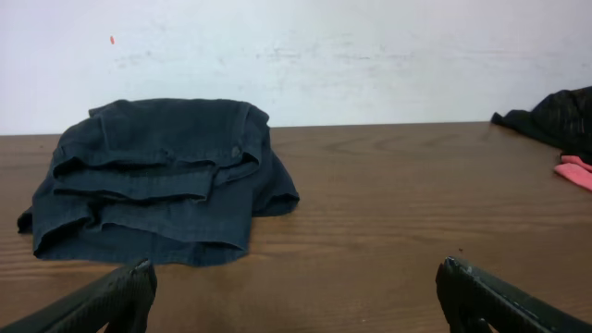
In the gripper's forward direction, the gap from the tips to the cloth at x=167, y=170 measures 25 cm.
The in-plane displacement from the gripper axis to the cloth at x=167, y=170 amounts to 16 cm left and 9 cm down.
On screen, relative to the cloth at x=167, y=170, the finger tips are lower.
